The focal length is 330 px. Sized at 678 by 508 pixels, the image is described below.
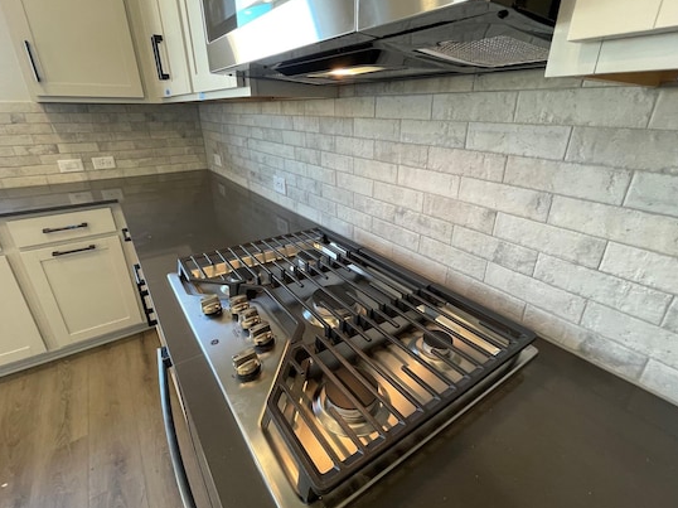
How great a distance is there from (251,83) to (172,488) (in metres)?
1.54

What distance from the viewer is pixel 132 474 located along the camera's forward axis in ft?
4.50

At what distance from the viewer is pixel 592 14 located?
1.04 ft

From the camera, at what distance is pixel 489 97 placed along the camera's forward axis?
2.26ft

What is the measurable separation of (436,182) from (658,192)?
1.41ft

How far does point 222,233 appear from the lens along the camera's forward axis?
133 cm

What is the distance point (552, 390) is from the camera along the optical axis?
604 mm

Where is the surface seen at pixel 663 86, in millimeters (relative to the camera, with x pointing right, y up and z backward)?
(483, 249, -478)

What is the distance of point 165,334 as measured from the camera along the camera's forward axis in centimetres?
73

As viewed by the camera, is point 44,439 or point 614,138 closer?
point 614,138

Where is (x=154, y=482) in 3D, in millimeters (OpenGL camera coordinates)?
(-755, -935, -1347)

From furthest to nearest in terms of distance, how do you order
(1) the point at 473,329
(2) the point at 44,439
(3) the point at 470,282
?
1. (2) the point at 44,439
2. (3) the point at 470,282
3. (1) the point at 473,329

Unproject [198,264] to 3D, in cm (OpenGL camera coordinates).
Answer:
(-43, -3, -101)

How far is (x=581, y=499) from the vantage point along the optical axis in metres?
0.44

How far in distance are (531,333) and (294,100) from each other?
47.2 inches

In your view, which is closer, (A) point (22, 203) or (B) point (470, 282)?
(B) point (470, 282)

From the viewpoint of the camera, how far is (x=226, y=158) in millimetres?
2251

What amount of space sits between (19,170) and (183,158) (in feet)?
3.06

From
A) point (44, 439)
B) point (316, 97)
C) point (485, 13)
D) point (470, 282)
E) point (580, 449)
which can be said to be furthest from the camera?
point (44, 439)

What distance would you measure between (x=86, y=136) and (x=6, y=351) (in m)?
1.32

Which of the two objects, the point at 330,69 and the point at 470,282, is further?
the point at 470,282

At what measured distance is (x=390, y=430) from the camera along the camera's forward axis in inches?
18.5

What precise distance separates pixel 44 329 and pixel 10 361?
8.4 inches
